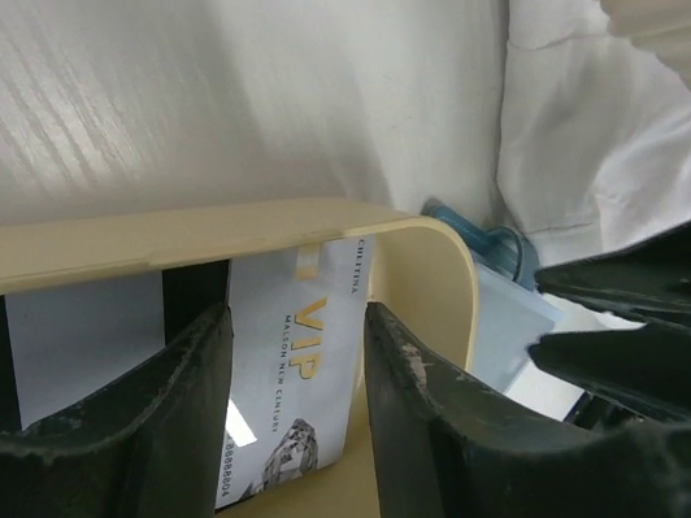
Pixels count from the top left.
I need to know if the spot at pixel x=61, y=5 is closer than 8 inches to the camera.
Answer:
Yes
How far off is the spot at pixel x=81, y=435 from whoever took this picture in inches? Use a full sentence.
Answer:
In this image, the depth of the spot at pixel x=81, y=435 is roughly 2.6 inches.
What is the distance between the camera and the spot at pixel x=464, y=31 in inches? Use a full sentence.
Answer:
Looking through the camera, the spot at pixel x=464, y=31 is about 8.1 inches away.
